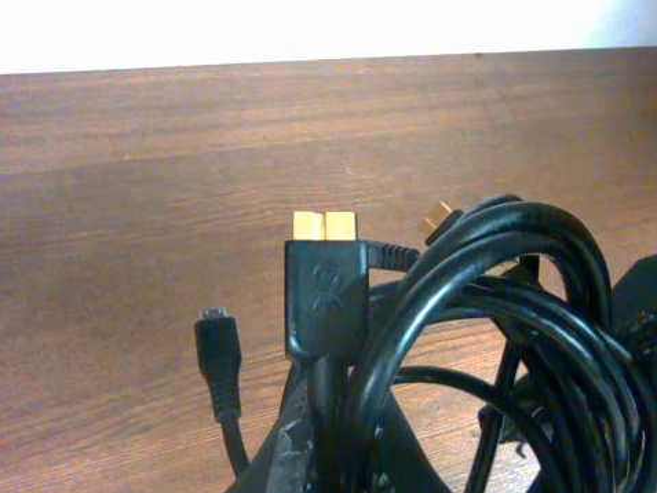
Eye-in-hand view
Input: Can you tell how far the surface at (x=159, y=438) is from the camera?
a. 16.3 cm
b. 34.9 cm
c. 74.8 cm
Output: b.
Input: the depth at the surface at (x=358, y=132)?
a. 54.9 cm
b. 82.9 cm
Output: a.
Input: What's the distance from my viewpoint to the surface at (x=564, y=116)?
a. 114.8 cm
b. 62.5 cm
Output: b.
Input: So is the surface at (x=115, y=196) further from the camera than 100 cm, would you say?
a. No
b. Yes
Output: a.
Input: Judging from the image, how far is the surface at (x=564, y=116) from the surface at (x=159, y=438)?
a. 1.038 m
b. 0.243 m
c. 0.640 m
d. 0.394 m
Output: c.
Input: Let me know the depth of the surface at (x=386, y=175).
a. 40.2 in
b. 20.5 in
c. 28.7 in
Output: b.
